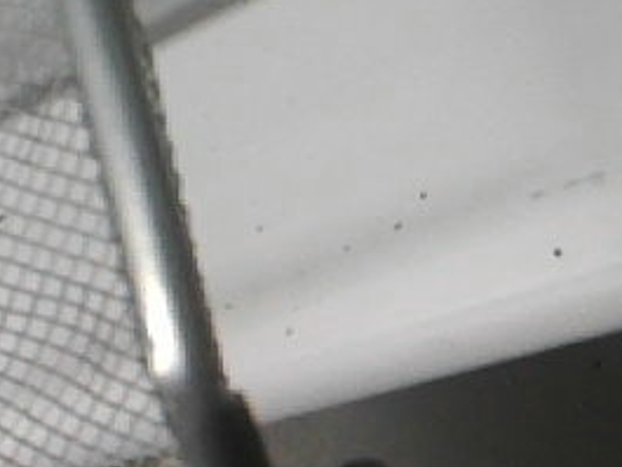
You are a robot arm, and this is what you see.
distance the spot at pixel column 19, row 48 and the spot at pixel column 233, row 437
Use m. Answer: About 0.22 m apart.
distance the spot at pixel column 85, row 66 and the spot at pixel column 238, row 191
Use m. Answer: About 0.13 m apart.
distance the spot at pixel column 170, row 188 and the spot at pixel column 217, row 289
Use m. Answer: About 0.13 m apart.
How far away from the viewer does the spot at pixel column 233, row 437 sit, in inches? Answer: It's roughly 4 in from the lens.
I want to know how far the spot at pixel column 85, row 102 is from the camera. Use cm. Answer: 10 cm or so.
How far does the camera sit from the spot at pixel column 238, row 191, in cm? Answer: Maybe 23 cm.
